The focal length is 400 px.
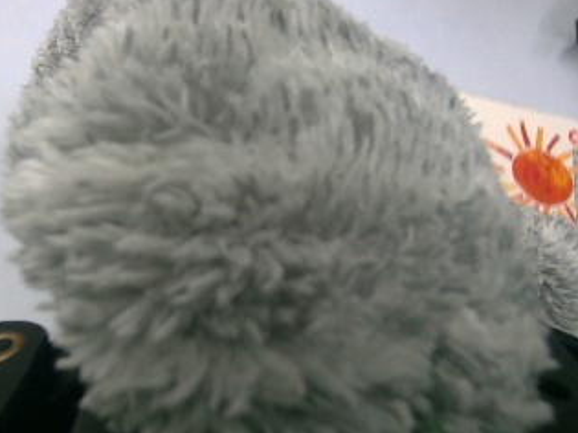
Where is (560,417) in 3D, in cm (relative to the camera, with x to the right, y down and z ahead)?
(3.7, 2.7, 5.6)

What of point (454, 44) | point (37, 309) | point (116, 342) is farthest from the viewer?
point (454, 44)

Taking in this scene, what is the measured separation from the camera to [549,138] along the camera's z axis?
0.161 m

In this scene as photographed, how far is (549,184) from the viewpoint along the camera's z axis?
6.01 inches

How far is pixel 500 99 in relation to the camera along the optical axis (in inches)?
7.03

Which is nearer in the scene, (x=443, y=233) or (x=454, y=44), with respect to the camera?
(x=443, y=233)

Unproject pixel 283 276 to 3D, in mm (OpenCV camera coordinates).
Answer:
(-1, 8, 54)

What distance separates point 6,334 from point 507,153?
16.6 cm

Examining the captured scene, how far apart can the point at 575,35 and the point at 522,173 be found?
97mm

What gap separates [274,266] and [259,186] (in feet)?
0.037

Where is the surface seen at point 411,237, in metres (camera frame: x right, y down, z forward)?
(0.018, 0.003, 0.060)

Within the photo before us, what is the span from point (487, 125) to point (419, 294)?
127 mm

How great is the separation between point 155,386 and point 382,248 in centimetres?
3.6

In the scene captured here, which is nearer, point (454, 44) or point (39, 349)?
point (39, 349)

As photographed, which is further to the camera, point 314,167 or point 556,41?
point 556,41

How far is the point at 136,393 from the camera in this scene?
0.169ft

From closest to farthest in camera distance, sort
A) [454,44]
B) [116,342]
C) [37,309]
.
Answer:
[116,342], [37,309], [454,44]

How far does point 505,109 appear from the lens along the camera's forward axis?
0.539ft

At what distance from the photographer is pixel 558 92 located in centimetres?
18.3

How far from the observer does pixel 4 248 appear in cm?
13.3

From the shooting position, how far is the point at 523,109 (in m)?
0.165

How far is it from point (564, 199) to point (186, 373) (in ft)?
0.505

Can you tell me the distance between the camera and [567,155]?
6.24 inches
